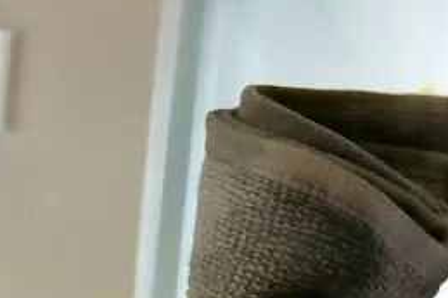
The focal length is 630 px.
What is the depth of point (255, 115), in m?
0.123
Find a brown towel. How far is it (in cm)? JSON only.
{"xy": [339, 196], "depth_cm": 10.8}
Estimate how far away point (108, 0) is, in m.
0.508
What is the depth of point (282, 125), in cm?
11.9
